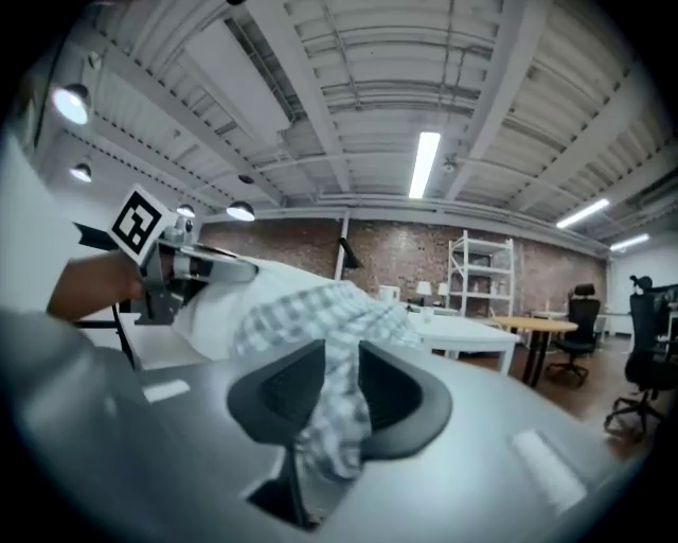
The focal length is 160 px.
Next: the surface at (475, 222) or the surface at (358, 137), which is closer to the camera? Answer in JSON.
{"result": "surface at (358, 137)"}

Estimate the camera's range to the surface at (350, 161). Use feet. Answer in JSON.
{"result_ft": 8.1}

I need to know which of the surface at (459, 164) and the surface at (345, 212) is farther from the camera. Answer in JSON.
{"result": "surface at (345, 212)"}

Estimate the camera's range to the brick wall at (425, 256). Use feet. Answer in JSON.
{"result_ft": 9.4}

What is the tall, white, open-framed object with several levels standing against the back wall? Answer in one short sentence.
It is a shelving unit.

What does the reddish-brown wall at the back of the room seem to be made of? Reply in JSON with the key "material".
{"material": "brick"}

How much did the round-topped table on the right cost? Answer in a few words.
Can't tell from the photo.

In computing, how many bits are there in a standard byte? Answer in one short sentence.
A standard byte has eight bits.

